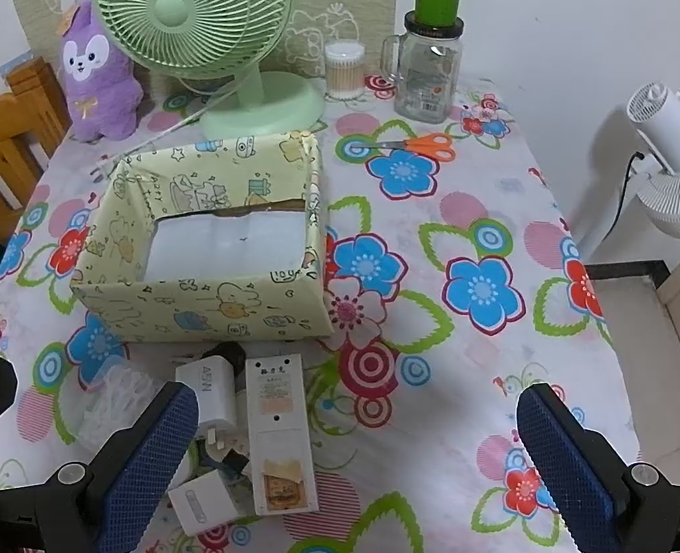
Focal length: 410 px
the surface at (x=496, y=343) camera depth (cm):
33.3
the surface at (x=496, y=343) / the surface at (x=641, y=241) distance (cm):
109.4
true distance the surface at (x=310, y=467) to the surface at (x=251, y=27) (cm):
37.2
